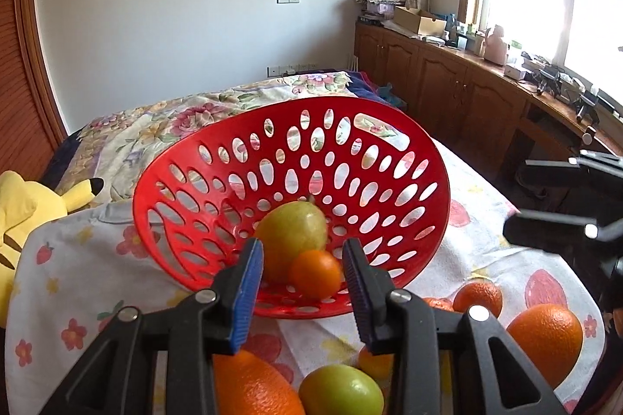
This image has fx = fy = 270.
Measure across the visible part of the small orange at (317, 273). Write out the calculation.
Real size: about 3.1 cm
Edge pixels: (298, 293), (334, 257)
Size in pixels = sqrt((334 - 298)^2 + (293 - 257)^2) = 51 px
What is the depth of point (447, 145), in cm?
143.3
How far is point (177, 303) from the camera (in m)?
0.20
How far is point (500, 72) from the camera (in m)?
1.00
